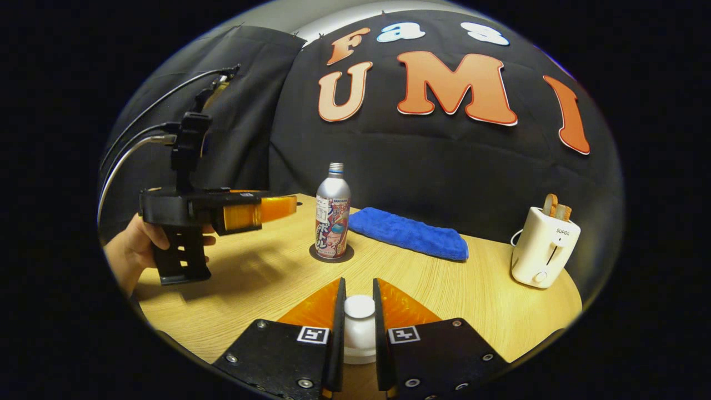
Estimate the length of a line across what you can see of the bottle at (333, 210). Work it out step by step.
Actual size ≈ 5.7 cm
Opposite edges: (316, 210), (349, 211)
Size in pixels = √((349 - 316)² + (211 - 210)²) = 33 px
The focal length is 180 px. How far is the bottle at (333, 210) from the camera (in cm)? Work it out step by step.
Depth = focal length × actual size / size in pixels = 180 × 5.7 / 33 = 31.1 cm
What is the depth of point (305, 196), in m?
0.796
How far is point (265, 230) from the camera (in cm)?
42.2
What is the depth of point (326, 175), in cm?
71.0
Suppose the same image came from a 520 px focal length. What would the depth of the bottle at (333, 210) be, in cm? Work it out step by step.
Depth = focal length × actual size / size in pixels = 520 × 5.7 / 33 = 89.8 cm
